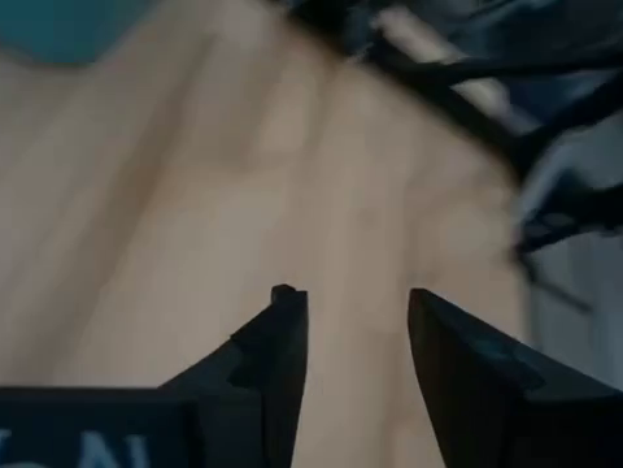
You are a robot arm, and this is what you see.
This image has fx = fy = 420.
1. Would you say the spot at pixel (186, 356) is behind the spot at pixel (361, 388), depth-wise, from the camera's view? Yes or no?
No.
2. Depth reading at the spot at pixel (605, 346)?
In camera coordinates, the spot at pixel (605, 346) has a depth of 78.9 in.
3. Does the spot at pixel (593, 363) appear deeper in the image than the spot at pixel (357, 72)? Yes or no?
Yes.
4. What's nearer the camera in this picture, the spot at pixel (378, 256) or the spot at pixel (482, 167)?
Between the spot at pixel (378, 256) and the spot at pixel (482, 167), the lens is nearest to the spot at pixel (378, 256).
